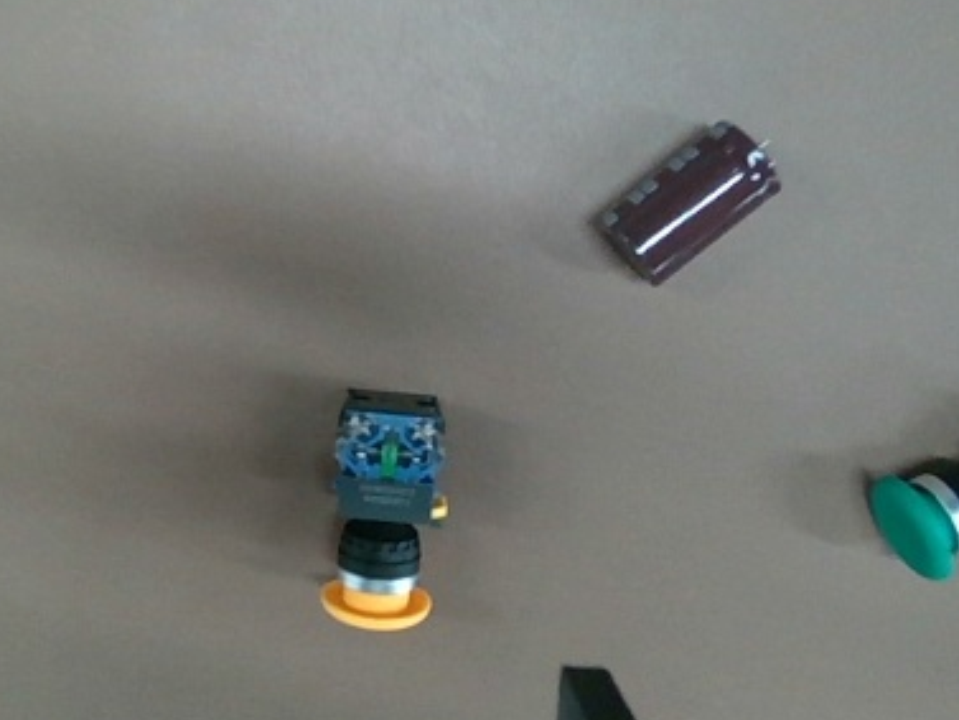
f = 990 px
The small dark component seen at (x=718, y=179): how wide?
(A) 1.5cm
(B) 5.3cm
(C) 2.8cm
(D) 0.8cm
(C) 2.8cm
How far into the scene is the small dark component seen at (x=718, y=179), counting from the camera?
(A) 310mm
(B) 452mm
(A) 310mm
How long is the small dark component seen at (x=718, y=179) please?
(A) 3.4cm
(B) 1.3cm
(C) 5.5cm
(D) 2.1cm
(C) 5.5cm
